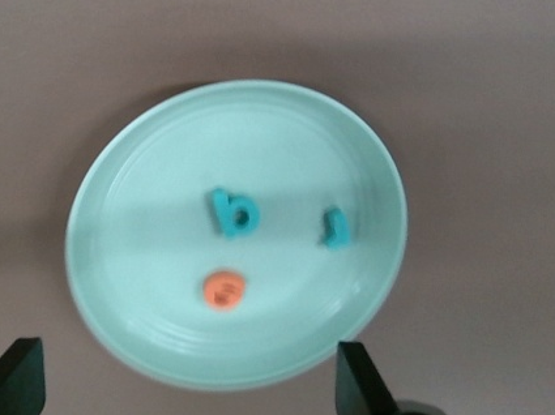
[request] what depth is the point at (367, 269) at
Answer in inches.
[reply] 13.1 inches
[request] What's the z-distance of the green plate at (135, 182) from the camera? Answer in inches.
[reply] 11.0 inches
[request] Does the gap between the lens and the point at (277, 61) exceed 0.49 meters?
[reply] no
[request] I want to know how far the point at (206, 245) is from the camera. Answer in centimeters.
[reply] 31.1 centimeters
